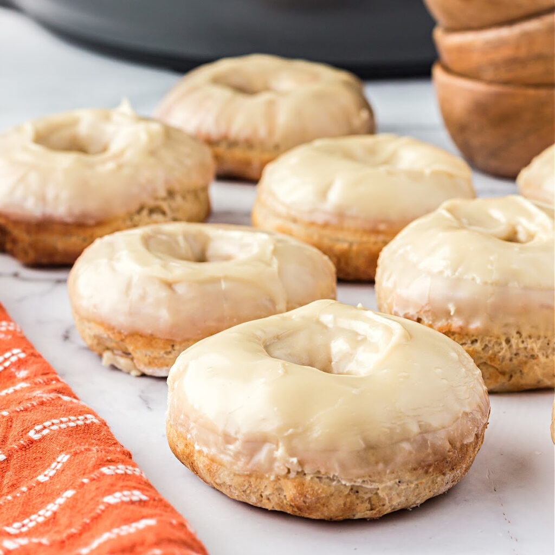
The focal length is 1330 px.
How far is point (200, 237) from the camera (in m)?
0.46
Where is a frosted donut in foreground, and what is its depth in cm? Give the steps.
Location: (328, 411)
Endpoints: (168, 409), (488, 415)
Size in the image = sqrt((488 - 168)**2 + (415 - 409)**2) = 320 px
Actual size ~ 8.4 cm
Distance = focal length * actual size / size in the image = 1330 * 8.4 / 320 = 34.9 cm
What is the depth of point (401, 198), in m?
0.49
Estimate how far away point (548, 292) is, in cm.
40.3
